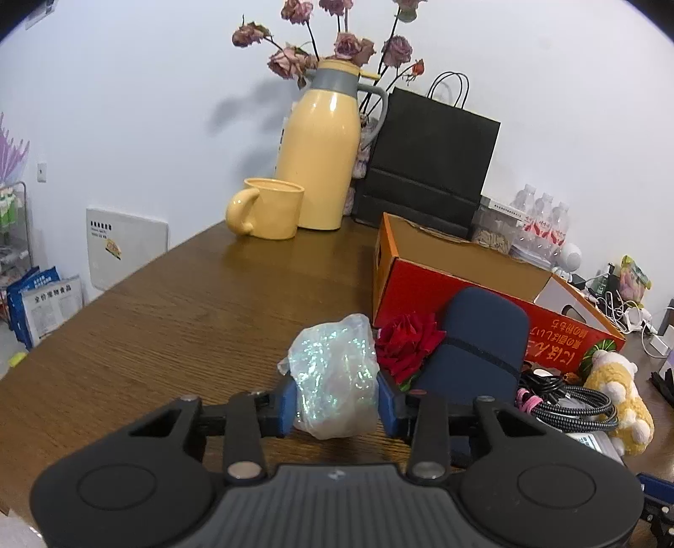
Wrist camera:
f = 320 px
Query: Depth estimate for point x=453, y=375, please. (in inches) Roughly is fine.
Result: 7 inches.
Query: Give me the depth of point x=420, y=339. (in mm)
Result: 208 millimeters.
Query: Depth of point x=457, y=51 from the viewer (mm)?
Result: 547 millimeters.
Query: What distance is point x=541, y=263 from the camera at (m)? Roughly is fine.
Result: 0.64 meters.
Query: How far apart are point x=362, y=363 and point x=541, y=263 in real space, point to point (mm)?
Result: 698 millimeters.
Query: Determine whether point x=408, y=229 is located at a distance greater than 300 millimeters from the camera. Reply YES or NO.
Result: YES.
